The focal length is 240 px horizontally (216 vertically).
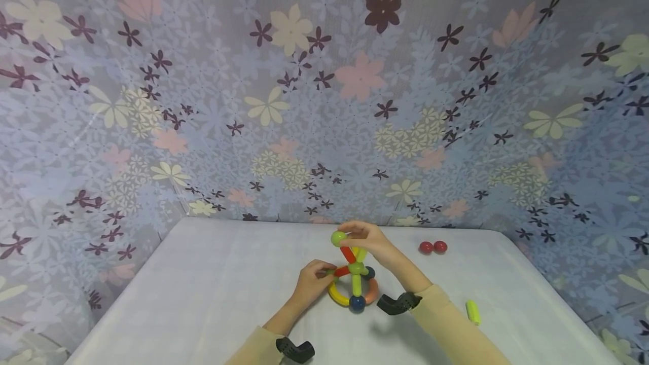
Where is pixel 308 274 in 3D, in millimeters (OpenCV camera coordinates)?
(-20, 224, 534)

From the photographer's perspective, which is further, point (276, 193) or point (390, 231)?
point (390, 231)

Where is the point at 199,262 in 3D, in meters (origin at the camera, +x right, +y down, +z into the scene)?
(-0.304, 0.233, 0.634)

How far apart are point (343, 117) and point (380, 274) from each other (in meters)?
0.46

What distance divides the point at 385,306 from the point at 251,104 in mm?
500

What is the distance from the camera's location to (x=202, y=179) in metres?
0.67

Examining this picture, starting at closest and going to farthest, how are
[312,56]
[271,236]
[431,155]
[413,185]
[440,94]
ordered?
[312,56]
[440,94]
[431,155]
[413,185]
[271,236]

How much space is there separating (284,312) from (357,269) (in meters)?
0.17

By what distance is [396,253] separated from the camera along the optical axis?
1.491 feet

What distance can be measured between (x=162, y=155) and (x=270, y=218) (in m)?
0.35

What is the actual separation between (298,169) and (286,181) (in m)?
0.06

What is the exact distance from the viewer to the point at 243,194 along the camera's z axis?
69.8cm

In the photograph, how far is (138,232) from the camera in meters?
0.60

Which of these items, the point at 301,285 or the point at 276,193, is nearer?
the point at 301,285

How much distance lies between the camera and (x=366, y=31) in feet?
1.31

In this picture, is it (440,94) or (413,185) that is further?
(413,185)

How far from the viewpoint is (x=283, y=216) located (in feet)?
2.50

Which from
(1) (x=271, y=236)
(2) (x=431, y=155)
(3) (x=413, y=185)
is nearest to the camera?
(2) (x=431, y=155)

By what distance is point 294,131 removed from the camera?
0.55m

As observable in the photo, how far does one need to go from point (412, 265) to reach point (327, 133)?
0.34 meters

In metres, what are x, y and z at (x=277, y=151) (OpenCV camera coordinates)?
(-0.095, -0.081, 0.587)

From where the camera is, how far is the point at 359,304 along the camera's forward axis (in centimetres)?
51.4

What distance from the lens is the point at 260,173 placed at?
2.077 feet
